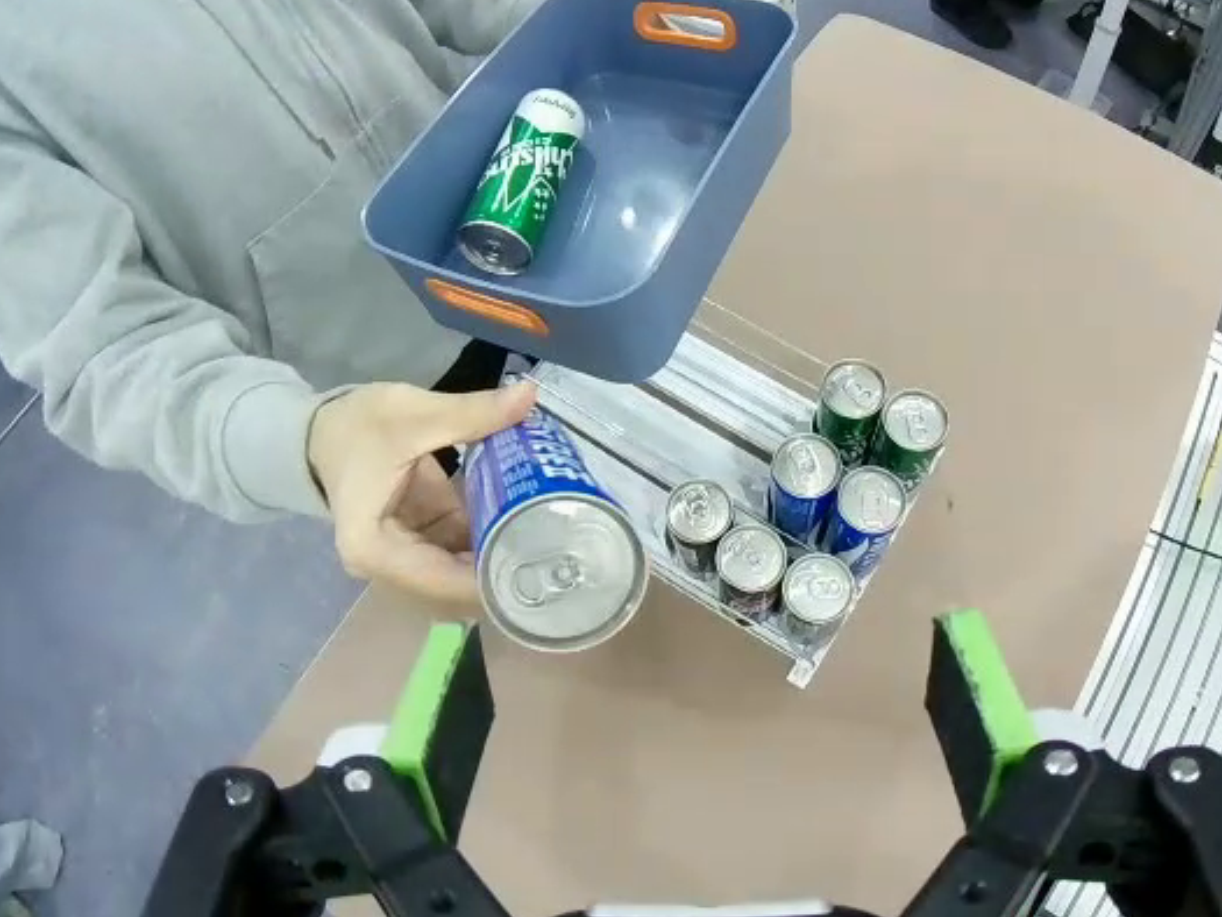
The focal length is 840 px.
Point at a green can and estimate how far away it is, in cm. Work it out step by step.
Pixel: (524, 182)
Endpoints: (488, 165), (558, 197)
Apparent size = √((558 - 488)² + (197 - 165)²) = 77 px
Real size ≈ 5.5 cm
Depth = focal length · real size / apparent size = 840 · 5.5 / 77 = 60.0 cm
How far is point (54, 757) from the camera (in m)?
1.373
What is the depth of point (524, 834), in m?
0.615
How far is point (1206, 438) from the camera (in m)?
0.897
